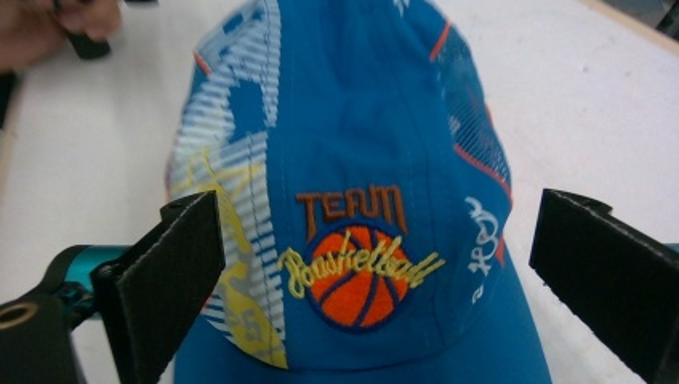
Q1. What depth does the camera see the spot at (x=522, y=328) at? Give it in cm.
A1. 15.0 centimetres

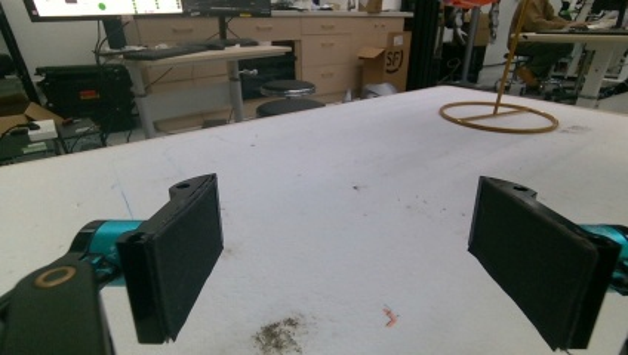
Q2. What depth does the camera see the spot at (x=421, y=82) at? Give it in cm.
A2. 159.5 centimetres

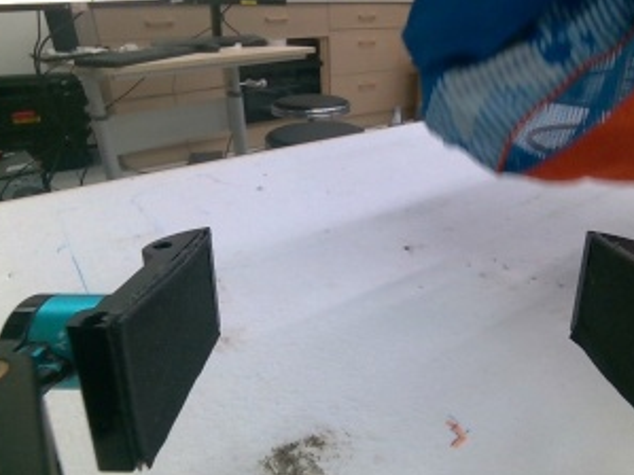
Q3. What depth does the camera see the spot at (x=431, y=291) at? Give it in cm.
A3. 24.0 centimetres

